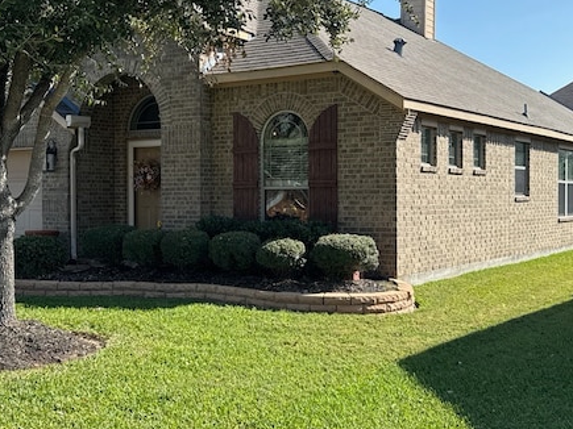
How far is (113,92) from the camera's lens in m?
13.9

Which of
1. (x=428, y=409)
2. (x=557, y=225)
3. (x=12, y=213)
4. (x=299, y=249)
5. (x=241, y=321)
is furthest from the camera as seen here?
(x=557, y=225)

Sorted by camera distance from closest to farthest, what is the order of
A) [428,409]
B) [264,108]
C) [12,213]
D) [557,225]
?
[428,409]
[12,213]
[264,108]
[557,225]

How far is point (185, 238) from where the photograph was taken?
1058 centimetres

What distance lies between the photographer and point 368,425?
4.83 meters

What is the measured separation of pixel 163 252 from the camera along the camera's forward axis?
35.0 feet

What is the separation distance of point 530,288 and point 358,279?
301 centimetres

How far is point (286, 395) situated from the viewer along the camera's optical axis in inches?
216

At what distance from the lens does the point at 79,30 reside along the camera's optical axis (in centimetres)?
623

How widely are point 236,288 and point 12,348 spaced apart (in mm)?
3731

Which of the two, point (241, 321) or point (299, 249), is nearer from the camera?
point (241, 321)

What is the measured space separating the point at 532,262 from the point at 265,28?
7245 mm

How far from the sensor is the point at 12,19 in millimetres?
5569

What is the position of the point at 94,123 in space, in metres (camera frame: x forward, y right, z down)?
(13.56, -3.72, -1.77)

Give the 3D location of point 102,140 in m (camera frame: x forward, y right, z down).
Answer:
(13.79, -3.62, -1.46)

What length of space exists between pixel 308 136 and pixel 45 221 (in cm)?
557

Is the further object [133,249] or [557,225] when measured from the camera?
[557,225]

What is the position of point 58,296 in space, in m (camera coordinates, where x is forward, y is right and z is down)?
(10.01, -3.25, 1.18)

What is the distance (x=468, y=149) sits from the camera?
12961mm

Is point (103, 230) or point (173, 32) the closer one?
point (173, 32)

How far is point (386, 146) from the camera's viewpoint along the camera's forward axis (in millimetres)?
10661

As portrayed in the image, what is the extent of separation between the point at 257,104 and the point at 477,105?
14.2 feet

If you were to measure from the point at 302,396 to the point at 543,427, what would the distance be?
168 cm
